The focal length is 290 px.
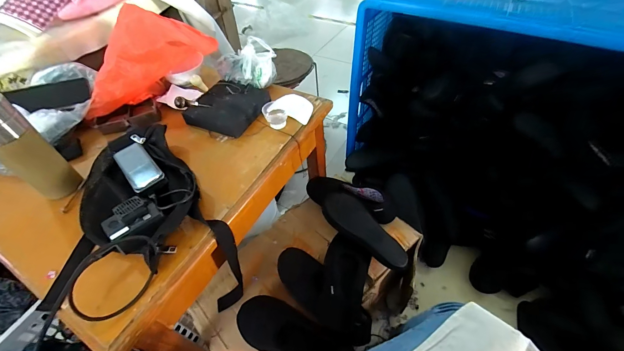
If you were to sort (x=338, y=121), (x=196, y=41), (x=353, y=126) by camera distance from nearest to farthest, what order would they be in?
(x=196, y=41) < (x=353, y=126) < (x=338, y=121)

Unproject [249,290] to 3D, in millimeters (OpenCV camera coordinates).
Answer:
(-148, 272, 678)

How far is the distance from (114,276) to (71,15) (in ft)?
2.309

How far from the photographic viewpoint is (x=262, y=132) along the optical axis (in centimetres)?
63.4

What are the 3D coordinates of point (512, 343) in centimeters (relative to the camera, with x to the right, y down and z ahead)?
(31.5, 26.4, 44.9)

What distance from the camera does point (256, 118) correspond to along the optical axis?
0.658m

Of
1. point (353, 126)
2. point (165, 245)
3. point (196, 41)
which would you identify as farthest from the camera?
point (353, 126)

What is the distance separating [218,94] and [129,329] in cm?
49.9

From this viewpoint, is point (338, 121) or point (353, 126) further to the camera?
point (338, 121)

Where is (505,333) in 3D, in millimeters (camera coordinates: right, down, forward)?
(307, 250, 452)

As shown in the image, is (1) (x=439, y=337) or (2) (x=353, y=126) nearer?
(1) (x=439, y=337)

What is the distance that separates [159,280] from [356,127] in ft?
2.866

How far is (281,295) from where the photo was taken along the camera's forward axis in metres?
0.666

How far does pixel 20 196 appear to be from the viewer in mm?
553

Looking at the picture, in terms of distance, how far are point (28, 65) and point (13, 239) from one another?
0.441 meters

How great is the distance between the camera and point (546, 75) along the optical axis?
0.824m

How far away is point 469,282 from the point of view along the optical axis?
93.9cm

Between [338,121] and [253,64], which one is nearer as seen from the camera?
[253,64]

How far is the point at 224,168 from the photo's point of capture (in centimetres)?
57.6

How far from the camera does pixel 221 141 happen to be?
627 mm

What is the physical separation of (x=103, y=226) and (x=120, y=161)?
0.136 metres

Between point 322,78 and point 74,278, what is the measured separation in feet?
5.429

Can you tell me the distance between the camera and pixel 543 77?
0.829 meters
